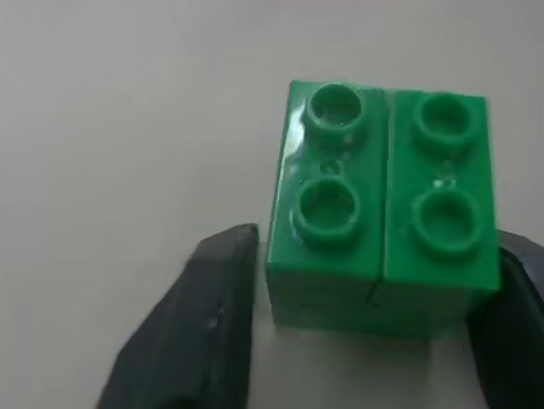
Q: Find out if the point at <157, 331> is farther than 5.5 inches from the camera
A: No.
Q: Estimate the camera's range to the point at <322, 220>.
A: 75 millimeters.
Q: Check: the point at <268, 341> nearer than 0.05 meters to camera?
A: No.
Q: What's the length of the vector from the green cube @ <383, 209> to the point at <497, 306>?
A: 26 millimeters.
